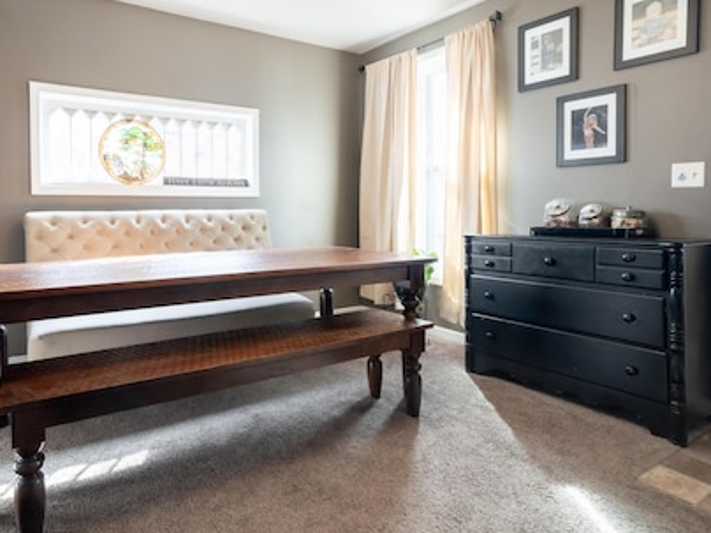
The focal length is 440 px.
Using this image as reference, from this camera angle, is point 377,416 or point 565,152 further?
point 565,152

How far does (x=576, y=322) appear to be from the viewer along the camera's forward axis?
271cm

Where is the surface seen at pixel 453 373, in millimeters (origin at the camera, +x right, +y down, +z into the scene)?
(592, 682, 3142)

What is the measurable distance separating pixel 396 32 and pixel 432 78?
551mm

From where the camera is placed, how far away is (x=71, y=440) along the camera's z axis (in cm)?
194

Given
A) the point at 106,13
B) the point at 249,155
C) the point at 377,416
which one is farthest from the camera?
the point at 249,155

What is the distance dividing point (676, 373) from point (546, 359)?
1.90 ft

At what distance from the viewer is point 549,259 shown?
9.10 ft

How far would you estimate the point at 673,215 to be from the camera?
9.23 ft

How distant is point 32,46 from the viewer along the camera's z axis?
2.59 meters

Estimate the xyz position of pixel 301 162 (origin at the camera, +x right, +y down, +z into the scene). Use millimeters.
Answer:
(-547, -1019, 4191)

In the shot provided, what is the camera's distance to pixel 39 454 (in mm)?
1300

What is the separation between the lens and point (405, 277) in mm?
2399

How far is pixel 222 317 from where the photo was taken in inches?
98.2

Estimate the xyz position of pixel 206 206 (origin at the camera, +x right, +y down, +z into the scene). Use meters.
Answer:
(-1.28, -0.52, 3.57)

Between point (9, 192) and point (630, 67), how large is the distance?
402 centimetres

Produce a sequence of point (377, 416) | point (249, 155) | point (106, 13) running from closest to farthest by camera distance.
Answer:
point (377, 416) < point (106, 13) < point (249, 155)

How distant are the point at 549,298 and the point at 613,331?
33 cm

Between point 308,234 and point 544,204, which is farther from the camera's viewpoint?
point 308,234

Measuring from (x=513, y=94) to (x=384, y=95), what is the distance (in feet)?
3.95

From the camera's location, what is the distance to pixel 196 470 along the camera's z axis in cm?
180

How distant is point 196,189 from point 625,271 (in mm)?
2895

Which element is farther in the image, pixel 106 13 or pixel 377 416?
pixel 106 13
